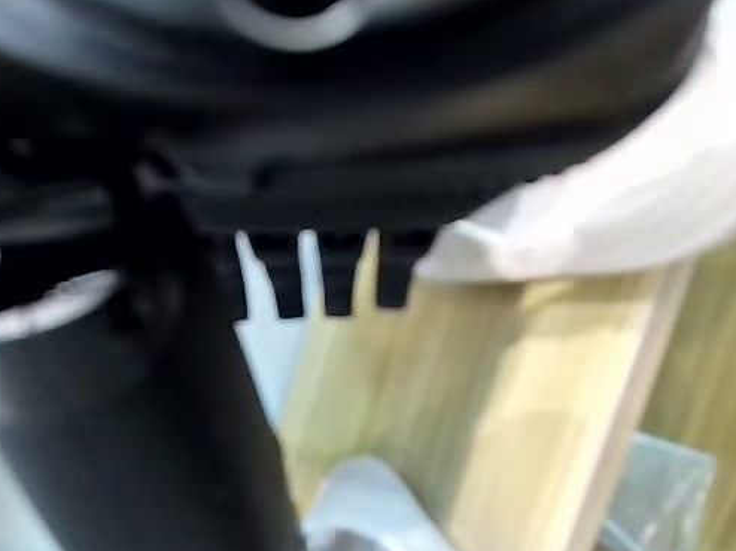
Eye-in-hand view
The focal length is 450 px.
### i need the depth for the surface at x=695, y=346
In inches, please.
About 12.9 in

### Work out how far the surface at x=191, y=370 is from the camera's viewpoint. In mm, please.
About 67 mm

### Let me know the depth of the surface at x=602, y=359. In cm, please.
About 18.5 cm

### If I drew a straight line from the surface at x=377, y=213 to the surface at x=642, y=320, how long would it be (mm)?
About 149 mm

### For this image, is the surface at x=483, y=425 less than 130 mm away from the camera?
No

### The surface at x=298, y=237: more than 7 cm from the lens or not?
Yes

